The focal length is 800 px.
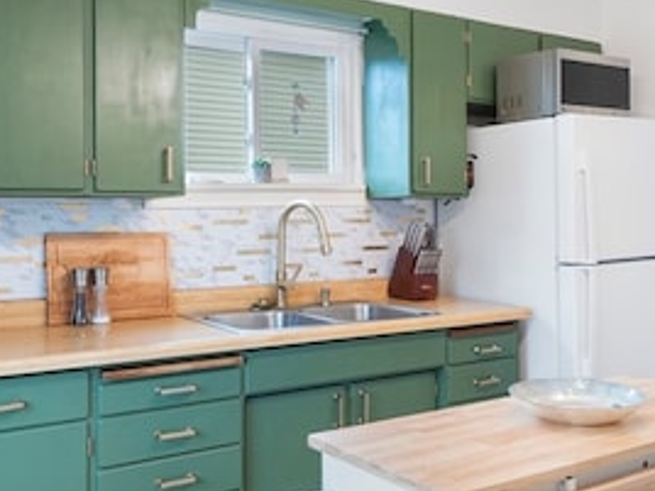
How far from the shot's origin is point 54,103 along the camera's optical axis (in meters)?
2.57

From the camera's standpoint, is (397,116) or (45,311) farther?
(397,116)

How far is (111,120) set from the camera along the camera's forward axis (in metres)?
2.69

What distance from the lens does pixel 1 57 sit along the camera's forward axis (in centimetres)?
248

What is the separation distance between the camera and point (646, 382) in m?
2.18

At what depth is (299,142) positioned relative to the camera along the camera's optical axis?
3529 millimetres

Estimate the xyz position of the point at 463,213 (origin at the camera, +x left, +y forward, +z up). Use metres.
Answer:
(-0.63, 3.69, 0.15)

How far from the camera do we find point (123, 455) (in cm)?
236

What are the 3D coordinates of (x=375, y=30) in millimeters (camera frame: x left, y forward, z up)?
(-214, 3522, 948)

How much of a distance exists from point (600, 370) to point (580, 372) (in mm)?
114

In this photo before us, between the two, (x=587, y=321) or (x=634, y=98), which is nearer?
(x=587, y=321)

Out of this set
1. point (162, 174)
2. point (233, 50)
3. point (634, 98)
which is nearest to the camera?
point (162, 174)

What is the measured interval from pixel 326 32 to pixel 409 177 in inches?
29.6

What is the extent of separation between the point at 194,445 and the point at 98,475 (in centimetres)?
30

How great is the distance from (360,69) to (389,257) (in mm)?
869

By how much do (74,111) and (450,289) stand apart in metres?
1.93

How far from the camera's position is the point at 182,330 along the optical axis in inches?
107

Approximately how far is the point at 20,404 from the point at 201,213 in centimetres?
120

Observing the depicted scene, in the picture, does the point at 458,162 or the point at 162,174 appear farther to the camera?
the point at 458,162

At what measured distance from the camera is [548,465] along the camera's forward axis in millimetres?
1480

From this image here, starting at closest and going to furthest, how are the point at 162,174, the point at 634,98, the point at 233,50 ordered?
1. the point at 162,174
2. the point at 233,50
3. the point at 634,98

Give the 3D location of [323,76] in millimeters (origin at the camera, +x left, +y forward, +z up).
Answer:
(11, 3593, 756)

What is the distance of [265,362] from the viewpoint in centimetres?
264
